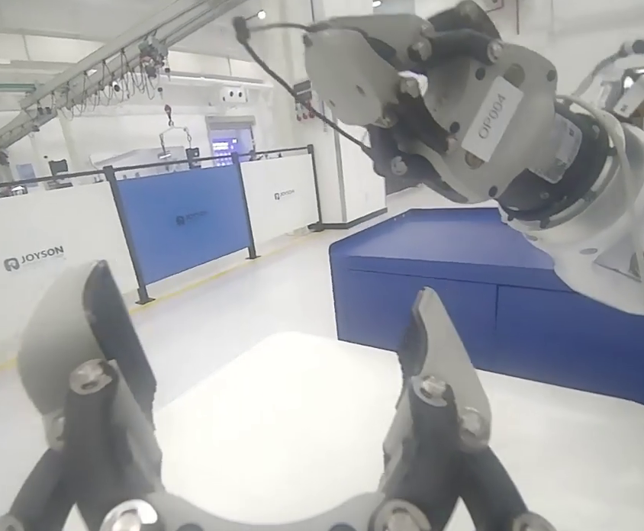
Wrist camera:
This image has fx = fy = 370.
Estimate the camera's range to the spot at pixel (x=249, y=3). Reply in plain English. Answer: I'd say 4.68 m.
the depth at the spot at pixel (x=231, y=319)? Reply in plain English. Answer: Looks like 2.54 m.
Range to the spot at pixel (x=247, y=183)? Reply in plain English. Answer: I'd say 3.95 m.
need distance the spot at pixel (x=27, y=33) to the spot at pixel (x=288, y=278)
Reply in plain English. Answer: Around 4.63 m, point to point.
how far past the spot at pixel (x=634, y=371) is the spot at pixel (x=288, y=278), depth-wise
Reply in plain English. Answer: Around 2.79 m, I think.
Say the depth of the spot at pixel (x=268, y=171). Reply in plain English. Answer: It's 4.18 m away.
